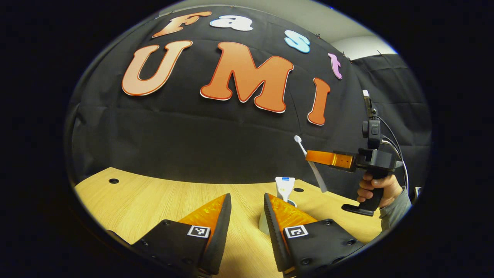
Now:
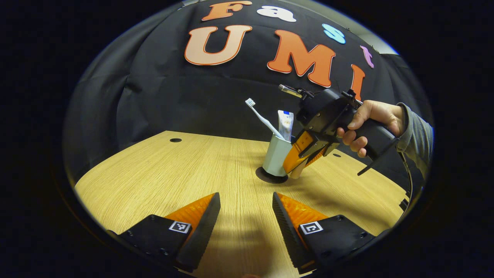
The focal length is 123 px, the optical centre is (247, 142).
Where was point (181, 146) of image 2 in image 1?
[116, 189]
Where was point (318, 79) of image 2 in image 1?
[269, 103]
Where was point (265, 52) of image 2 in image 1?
[200, 73]
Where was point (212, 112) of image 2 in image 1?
[144, 152]
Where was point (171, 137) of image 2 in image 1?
[110, 177]
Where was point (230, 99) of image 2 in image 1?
[161, 137]
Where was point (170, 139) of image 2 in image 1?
[109, 180]
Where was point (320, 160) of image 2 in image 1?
hidden
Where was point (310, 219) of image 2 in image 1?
on the gripper
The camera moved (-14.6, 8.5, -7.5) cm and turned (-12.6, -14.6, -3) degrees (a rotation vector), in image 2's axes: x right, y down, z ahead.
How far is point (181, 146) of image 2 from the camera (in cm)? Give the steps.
Match in image 1: (116, 189)
Lens distortion: too large to triangulate
Depth ≈ 41.6 cm
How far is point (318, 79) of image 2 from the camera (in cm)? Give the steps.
Match in image 1: (269, 103)
Lens distortion: too large to triangulate
Depth ≈ 47.7 cm
